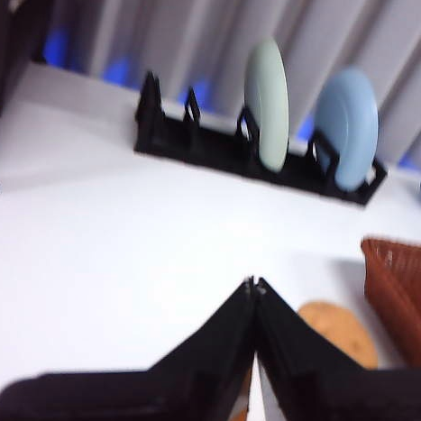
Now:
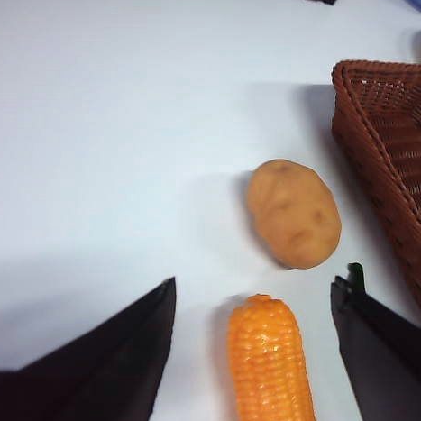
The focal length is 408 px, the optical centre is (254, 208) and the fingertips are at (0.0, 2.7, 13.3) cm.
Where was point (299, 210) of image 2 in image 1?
[339, 337]
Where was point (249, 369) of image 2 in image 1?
out of view
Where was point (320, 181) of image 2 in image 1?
[355, 320]
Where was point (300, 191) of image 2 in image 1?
[339, 322]
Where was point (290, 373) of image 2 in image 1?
out of view
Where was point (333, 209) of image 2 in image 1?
[368, 343]
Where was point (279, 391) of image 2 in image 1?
out of view
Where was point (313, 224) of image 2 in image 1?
[351, 350]
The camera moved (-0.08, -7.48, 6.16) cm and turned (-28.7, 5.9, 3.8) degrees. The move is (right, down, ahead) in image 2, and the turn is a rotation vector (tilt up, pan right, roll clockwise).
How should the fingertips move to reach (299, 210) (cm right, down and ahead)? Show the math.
Match in image 1: (339, 337)
Lens distortion: small
Without the rotation = (339, 337) rotated by (28.7, -5.9, -3.8) degrees = (295, 123)
Disparity in y = 123 − 210 = -87 px
Pixels from centre = 123 − 208 = -85 px
Depth = (focal length × move down − pixels from centre × move ahead) / disparity = (408 × (-7.48) − (-85) × 6.16) / (-87) = (-3051.84 − (-523.6)) / (-87) = -2528.24 / (-87) = 29.1 cm
Right of the camera = (x − centre x) × depth / focal length = (299 − 254) × 29.1 / 408 = 3.2 cm
Down from the camera = (y − centre y) × depth / focal length = (210 − 208) × 29.1 / 408 = 0.1 cm
From the fingertips = (right, down, depth) − fingertips = (3.2, 0.1, 29.1) − (0.0, 2.7, 13.3) = (3.2, -2.6, 15.8) cm
Would the fingertips close on that exact spot? no
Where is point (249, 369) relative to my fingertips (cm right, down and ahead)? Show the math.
Match in image 1: out of view, so can't triangulate
Estimated depth ≈ 24.1 cm
Right of the camera = (x − centre x) × depth / focal length = (249 − 254) × 24.1 / 408 = -0.3 cm
Down from the camera = (y − centre y) × depth / focal length = (369 − 208) × 24.1 / 408 = 9.5 cm
From the fingertips = (right, down, depth) − fingertips = (-0.3, 9.5, 24.1) − (0.0, 2.7, 13.3) = (-0.3, 6.8, 10.8) cm
Would the fingertips close on that exact spot? no
